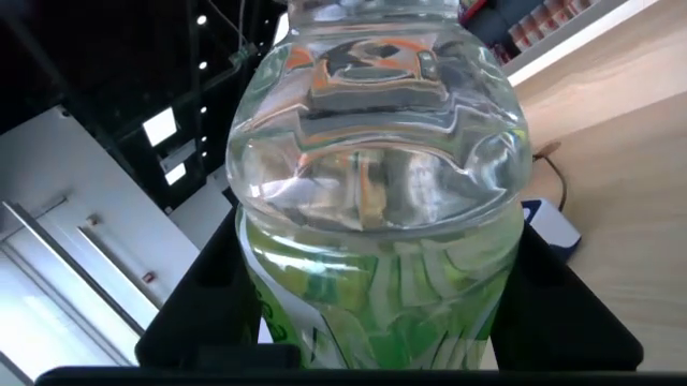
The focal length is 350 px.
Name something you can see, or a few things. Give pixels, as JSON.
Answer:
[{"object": "bottle", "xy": [375, 204]}]

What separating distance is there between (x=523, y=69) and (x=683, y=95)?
22.3cm

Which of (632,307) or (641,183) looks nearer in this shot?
(632,307)

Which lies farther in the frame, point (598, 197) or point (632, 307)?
point (598, 197)

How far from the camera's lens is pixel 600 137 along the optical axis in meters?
0.572

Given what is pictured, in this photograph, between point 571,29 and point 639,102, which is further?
point 639,102

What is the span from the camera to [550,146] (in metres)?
0.688

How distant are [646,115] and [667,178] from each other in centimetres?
19.0

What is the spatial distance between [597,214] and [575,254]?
0.068 m

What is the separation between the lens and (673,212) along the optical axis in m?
0.346

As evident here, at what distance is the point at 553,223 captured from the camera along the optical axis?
403 mm

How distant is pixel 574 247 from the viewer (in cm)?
40.8

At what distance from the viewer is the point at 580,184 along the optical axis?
0.508 m

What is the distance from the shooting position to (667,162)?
1.346 feet

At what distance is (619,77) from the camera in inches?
21.39

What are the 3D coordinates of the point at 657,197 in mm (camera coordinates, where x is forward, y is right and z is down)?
(376, 342, 7)

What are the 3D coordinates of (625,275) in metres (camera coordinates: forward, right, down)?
(0.329, 0.268, 0.079)
